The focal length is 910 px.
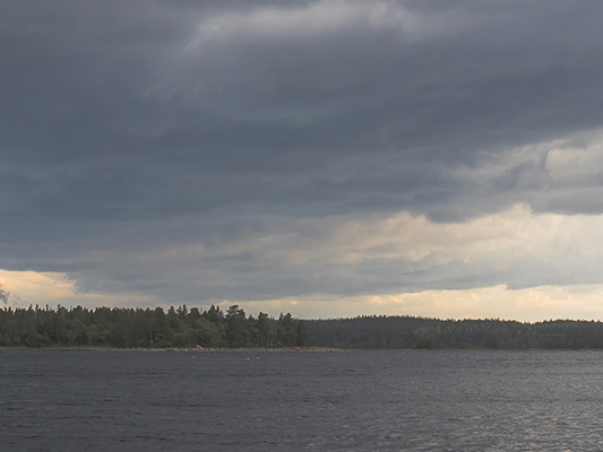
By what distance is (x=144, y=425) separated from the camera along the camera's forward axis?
192ft

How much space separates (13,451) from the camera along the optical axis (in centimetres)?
4498

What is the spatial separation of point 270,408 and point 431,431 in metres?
22.3

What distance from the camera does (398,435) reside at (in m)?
51.4

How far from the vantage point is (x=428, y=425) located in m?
58.3

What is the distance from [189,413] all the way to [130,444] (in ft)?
72.7

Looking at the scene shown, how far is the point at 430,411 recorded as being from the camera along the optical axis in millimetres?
70598

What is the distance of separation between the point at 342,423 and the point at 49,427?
1851 cm

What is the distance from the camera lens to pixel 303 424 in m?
59.2

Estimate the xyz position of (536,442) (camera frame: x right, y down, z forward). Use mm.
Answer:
(12518, 11529, 47179)

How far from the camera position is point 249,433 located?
5306 centimetres

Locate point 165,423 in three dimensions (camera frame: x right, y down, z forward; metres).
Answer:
(-8.75, 13.02, 60.17)

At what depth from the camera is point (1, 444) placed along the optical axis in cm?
4803

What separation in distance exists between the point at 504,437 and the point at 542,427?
288 inches

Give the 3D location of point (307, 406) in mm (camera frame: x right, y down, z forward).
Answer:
(635, 15438, 77176)

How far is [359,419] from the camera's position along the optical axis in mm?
62856
